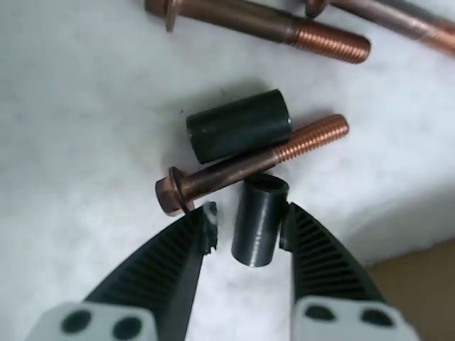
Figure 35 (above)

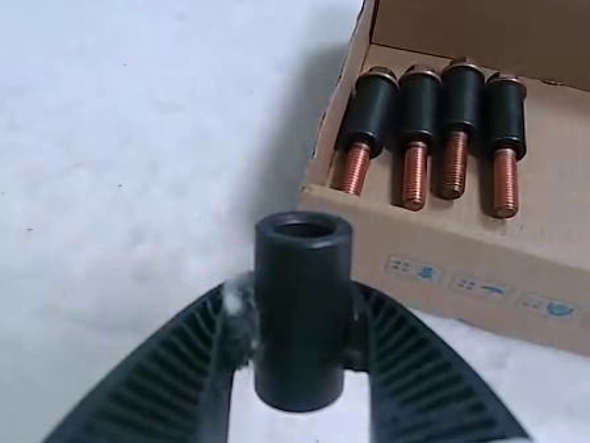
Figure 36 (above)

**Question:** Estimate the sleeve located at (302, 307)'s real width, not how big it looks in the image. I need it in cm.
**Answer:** 2.1 cm

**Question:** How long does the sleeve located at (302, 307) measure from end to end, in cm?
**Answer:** 4.2 cm

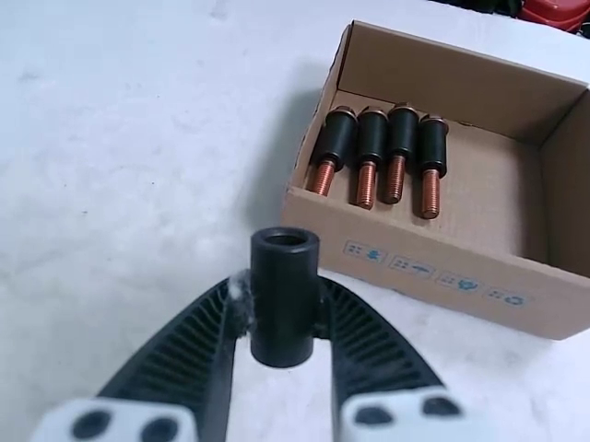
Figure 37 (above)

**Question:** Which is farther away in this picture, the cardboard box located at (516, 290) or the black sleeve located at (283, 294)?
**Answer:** the cardboard box

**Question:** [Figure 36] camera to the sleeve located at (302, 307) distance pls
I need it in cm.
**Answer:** 11.7 cm

